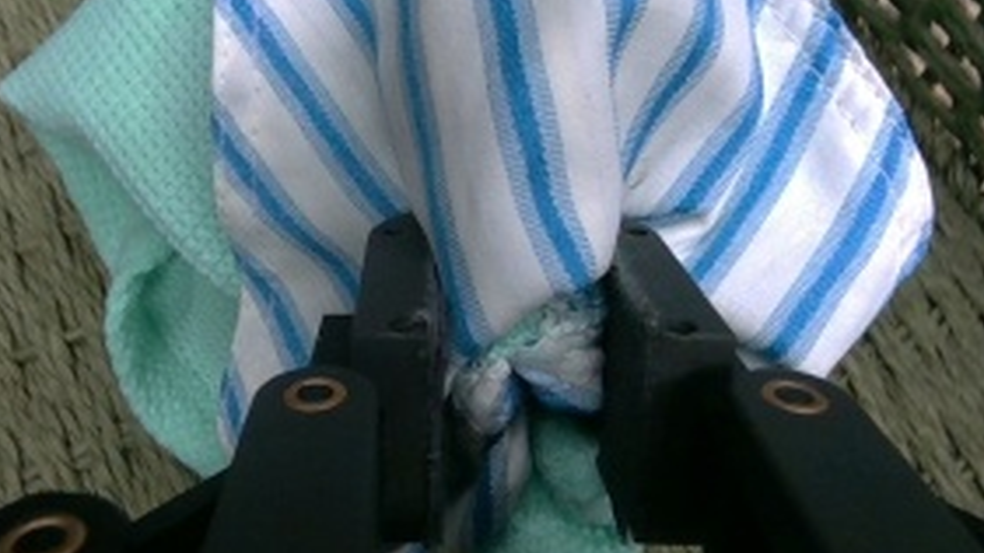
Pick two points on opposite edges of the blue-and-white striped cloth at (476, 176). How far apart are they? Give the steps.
Physical span ≈ 9.3 cm
Opposite edges: (217, 185), (920, 162)
Span in pixels = √((920 − 217)² + (185 − 162)²) = 703 px
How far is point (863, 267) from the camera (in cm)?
9.8
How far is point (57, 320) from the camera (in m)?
0.167
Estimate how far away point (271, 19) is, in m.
0.099
